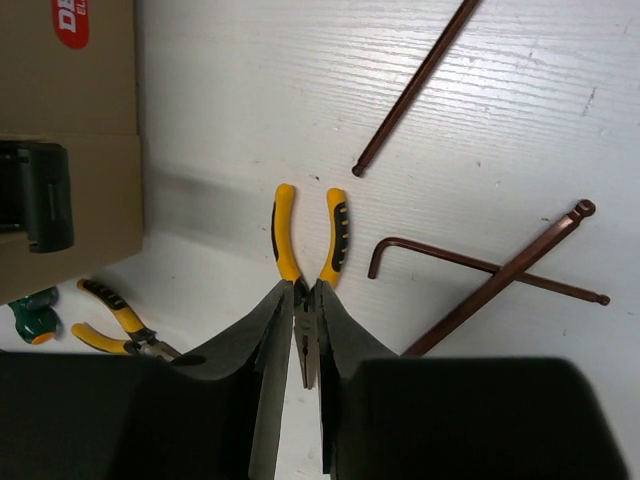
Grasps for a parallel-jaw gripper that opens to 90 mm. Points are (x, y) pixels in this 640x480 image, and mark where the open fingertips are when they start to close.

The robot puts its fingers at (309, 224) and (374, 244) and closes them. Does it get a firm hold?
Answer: Yes

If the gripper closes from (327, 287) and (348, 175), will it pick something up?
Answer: Yes

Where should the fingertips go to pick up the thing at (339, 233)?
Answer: [[320, 230], [365, 239]]

